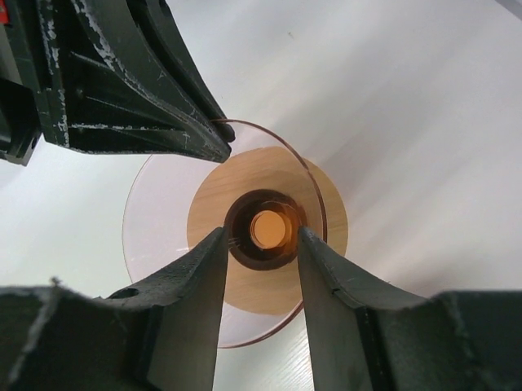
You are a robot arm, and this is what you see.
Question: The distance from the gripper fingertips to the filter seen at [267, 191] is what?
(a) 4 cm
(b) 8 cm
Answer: (b)

